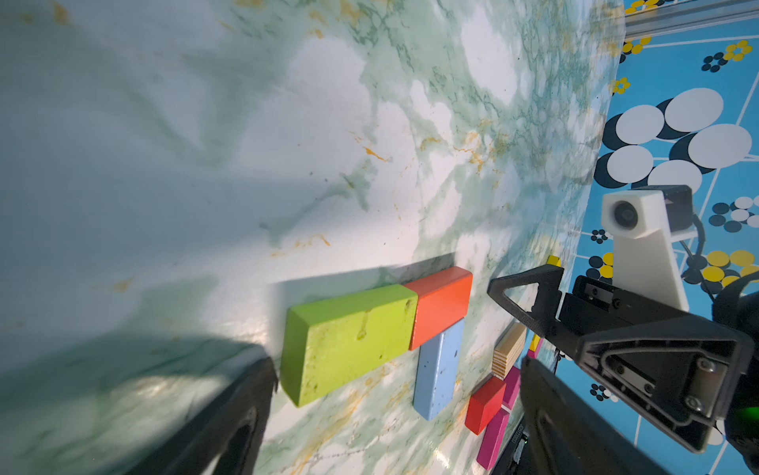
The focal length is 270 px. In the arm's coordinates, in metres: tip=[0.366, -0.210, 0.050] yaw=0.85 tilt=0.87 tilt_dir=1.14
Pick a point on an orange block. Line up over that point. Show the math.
Orange block: pixel (444, 289)
Going straight down, the gripper lands at: (357, 348)
Error right in the image ~ 0.062 m
Error up in the image ~ 0.002 m
Image right, in the arm's axes = (cos(yaw), sin(yaw)) = (cos(0.85), sin(0.85)) = (0.660, 0.751)
Image up, in the arm's axes = (-sin(yaw), cos(yaw)) = (-0.751, 0.660)
Move = error right * image right + error up * image up = 0.062 * (0.660, 0.751) + 0.002 * (-0.751, 0.660) = (0.039, 0.048) m
Target = tip + move = (0.366, -0.210) + (0.039, 0.048) = (0.405, -0.162) m
Length of the move = sqrt(0.039**2 + 0.048**2) = 0.062 m
Lined up already (within 0.02 m)? 0.062 >= 0.02, so no
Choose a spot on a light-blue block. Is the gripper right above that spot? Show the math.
Light-blue block: pixel (438, 352)
Going straight down, the gripper lands at: (357, 348)
Error right in the image ~ 0.065 m
Error up in the image ~ -0.040 m
Image right, in the arm's axes = (cos(yaw), sin(yaw)) = (cos(0.85), sin(0.85)) = (0.660, 0.751)
Image up, in the arm's axes = (-sin(yaw), cos(yaw)) = (-0.751, 0.660)
Move = error right * image right + error up * image up = 0.065 * (0.660, 0.751) + (-0.040) * (-0.751, 0.660) = (0.073, 0.022) m
Target = tip + move = (0.366, -0.210) + (0.073, 0.022) = (0.439, -0.188) m
Length of the move = sqrt(0.073**2 + 0.022**2) = 0.076 m
Lined up (within 0.02 m)? 0.076 >= 0.02, so no
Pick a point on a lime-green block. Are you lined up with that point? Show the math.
Lime-green block: pixel (346, 333)
Going straight down, the gripper lands at: (357, 348)
Error right in the image ~ -0.004 m
Error up in the image ~ 0.009 m
Image right, in the arm's axes = (cos(yaw), sin(yaw)) = (cos(0.85), sin(0.85)) = (0.660, 0.751)
Image up, in the arm's axes = (-sin(yaw), cos(yaw)) = (-0.751, 0.660)
Move = error right * image right + error up * image up = -0.004 * (0.660, 0.751) + 0.009 * (-0.751, 0.660) = (-0.009, 0.003) m
Target = tip + move = (0.366, -0.210) + (-0.009, 0.003) = (0.357, -0.207) m
Length of the move = sqrt((-0.009)**2 + 0.003**2) = 0.009 m
Lined up (within 0.02 m)? 0.009 < 0.02, so yes
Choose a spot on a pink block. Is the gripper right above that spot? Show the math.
Pink block: pixel (496, 442)
Going straight down, the gripper lands at: (357, 348)
Error right in the image ~ 0.209 m
Error up in the image ~ -0.247 m
Image right, in the arm's axes = (cos(yaw), sin(yaw)) = (cos(0.85), sin(0.85)) = (0.660, 0.751)
Image up, in the arm's axes = (-sin(yaw), cos(yaw)) = (-0.751, 0.660)
Move = error right * image right + error up * image up = 0.209 * (0.660, 0.751) + (-0.247) * (-0.751, 0.660) = (0.323, -0.006) m
Target = tip + move = (0.366, -0.210) + (0.323, -0.006) = (0.689, -0.216) m
Length of the move = sqrt(0.323**2 + (-0.006)**2) = 0.323 m
Lined up (within 0.02 m)? 0.323 >= 0.02, so no
